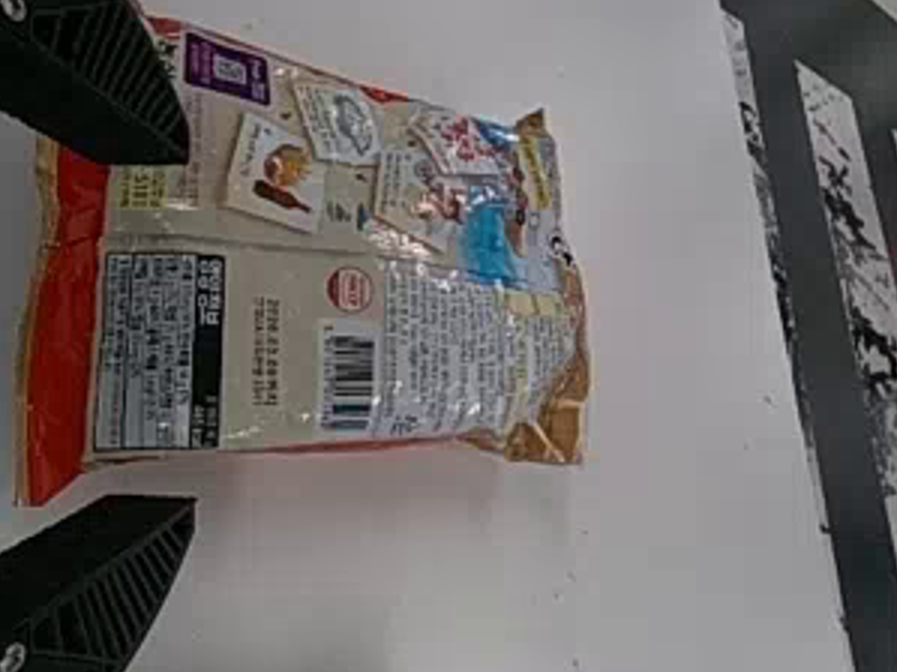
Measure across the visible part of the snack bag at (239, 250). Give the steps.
Physical size ≈ 19.6 cm
Edge pixels: (41, 265), (558, 226)
Size in pixels = √((558 − 41)² + (265 − 226)²) = 518 px
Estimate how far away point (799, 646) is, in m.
0.37
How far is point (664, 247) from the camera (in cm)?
41.1
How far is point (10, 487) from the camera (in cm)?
19.7
